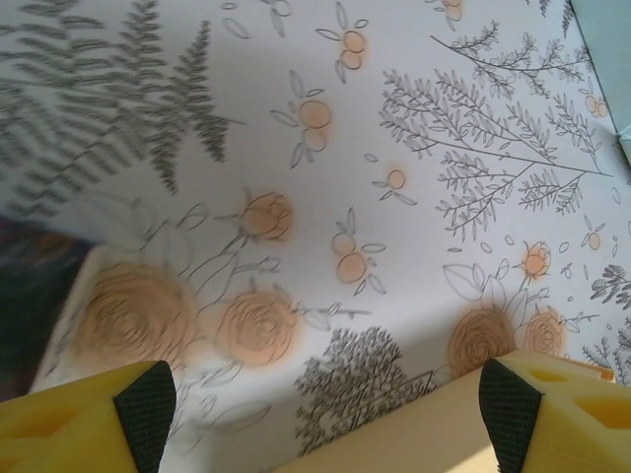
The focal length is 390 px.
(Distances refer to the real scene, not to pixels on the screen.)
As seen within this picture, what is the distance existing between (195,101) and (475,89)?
129 mm

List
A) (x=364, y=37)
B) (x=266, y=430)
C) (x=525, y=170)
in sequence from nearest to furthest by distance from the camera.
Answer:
(x=266, y=430) < (x=364, y=37) < (x=525, y=170)

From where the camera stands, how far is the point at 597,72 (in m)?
0.217

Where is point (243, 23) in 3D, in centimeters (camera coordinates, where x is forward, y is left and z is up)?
(13.9, 2.8, 7.8)

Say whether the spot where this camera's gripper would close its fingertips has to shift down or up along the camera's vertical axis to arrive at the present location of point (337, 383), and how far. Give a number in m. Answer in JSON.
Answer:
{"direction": "down", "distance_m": 0.022}

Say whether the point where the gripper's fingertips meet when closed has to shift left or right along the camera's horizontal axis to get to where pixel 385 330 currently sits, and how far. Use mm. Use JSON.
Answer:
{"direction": "right", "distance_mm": 25}

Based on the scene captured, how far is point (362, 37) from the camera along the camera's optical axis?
0.158 m

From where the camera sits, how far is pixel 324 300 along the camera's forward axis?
0.147m

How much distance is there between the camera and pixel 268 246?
0.457 feet

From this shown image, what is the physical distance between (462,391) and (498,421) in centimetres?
8.1

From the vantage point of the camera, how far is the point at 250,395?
5.30 inches

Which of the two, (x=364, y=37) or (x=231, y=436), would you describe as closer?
(x=231, y=436)

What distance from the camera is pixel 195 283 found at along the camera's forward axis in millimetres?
129

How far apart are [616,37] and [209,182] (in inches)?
9.11

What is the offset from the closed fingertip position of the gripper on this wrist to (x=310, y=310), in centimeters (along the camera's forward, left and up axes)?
(5.1, 0.5, 0.7)

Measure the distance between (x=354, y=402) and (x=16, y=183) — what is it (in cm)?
13.6

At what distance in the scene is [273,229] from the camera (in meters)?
0.140

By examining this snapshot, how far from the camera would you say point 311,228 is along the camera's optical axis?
14.6 cm

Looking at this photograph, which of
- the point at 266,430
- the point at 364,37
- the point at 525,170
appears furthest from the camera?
the point at 525,170

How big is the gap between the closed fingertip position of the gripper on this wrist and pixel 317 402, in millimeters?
58

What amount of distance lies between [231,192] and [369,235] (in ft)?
0.187

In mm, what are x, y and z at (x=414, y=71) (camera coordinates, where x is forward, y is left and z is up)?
(168, -42, 73)

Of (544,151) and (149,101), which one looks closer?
(149,101)

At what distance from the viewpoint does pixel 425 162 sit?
0.551ft

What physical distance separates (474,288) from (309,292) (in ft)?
0.267

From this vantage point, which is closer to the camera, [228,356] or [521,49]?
[228,356]

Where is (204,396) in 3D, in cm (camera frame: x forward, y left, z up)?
(12.9, 3.9, -5.4)
